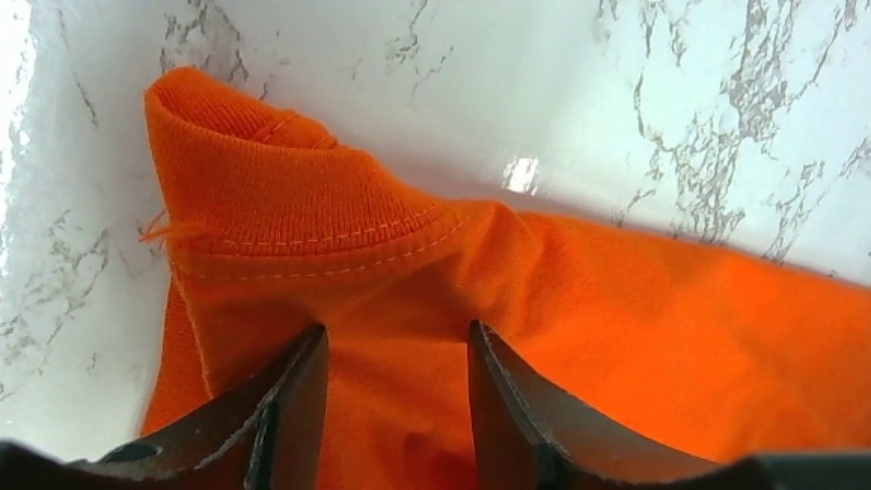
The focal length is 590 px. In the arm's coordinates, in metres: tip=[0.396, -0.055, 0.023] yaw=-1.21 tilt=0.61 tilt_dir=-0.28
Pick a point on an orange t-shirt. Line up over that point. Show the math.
Orange t-shirt: at (727, 353)
Where the gripper would land: (395, 338)
Offset right in the picture: about 0.130 m
Offset up in the picture: about -0.037 m
Picture right, in the arm's axes = (cos(yaw), sin(yaw)) = (cos(-1.21), sin(-1.21)) = (0.353, -0.936)
Picture up, in the arm's axes = (-sin(yaw), cos(yaw)) = (0.936, 0.353)
Move = offset right * picture right + offset up * picture up = 0.130 * (0.353, -0.936) + (-0.037) * (0.936, 0.353) = (0.011, -0.135) m
Target = tip + move = (0.396, -0.055) + (0.011, -0.135) = (0.407, -0.190) m
Length of the move = sqrt(0.011^2 + (-0.135)^2) = 0.135 m
Lined up to begin with (within 0.02 m)? 0.135 >= 0.02, so no
